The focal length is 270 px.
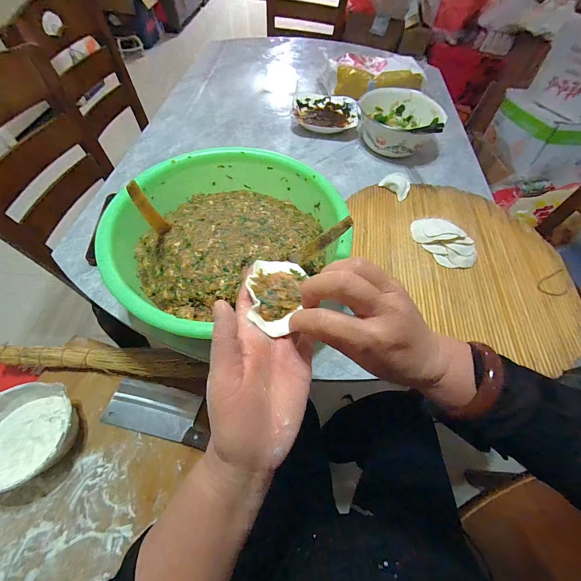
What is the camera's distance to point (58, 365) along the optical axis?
58.4 cm

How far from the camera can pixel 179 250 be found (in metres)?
0.386

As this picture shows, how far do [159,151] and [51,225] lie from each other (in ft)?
1.232

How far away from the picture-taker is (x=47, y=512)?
0.486m

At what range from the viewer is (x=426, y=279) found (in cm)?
47.2

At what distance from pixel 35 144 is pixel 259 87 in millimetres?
627

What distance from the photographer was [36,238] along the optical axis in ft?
2.286

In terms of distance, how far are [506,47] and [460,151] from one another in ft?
4.535

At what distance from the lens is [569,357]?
0.417 m

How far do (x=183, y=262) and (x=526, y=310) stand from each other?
543mm

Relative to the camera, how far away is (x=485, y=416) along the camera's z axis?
0.733 feet

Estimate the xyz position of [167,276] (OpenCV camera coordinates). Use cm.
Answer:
(-16.6, -1.9, 37.2)

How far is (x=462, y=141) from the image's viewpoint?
72.1 centimetres

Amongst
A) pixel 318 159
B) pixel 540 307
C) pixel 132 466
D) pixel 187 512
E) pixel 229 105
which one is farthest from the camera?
pixel 229 105

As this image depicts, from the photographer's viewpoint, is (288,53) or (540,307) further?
(288,53)

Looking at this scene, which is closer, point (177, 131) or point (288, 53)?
point (177, 131)

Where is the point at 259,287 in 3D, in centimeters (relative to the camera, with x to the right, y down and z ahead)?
(-2.7, -0.2, 24.4)

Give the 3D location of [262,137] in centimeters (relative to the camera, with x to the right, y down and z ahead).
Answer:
(-7.1, -38.6, 69.4)

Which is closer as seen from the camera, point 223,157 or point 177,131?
point 223,157

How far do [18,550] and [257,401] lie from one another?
2.007 ft

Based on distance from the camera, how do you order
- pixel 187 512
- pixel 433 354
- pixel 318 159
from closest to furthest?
pixel 187 512 → pixel 433 354 → pixel 318 159

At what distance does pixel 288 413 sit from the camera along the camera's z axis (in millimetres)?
211

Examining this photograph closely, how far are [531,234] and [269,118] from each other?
0.668 metres
